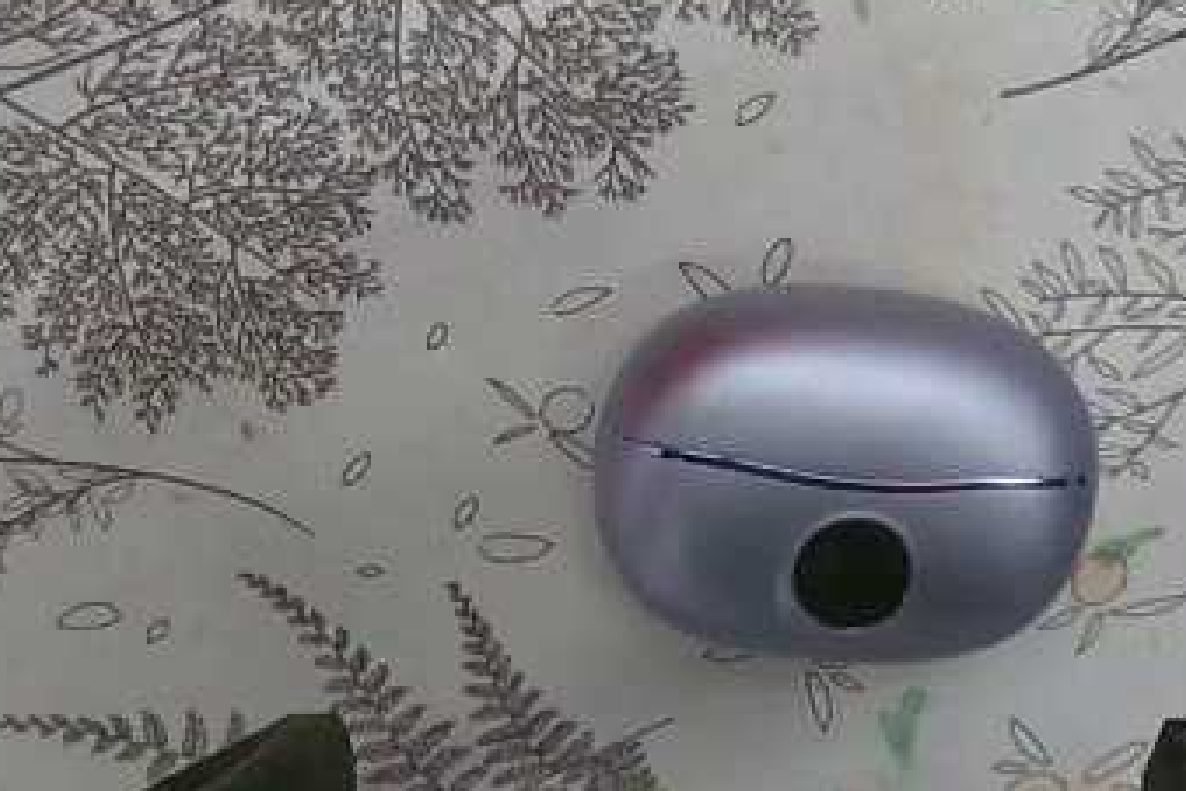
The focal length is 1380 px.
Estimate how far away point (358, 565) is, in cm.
19.0
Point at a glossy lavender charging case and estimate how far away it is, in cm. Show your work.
Position in the image: (841, 470)
Endpoints: (596, 474), (1093, 474)
Size in pixels = 1093 - 596 = 497 px
Real size ≈ 6.0 cm
Depth = focal length · real size / size in pixels = 1380 · 6.0 / 497 = 16.7 cm
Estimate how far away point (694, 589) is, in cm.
16.8
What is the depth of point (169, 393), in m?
0.180
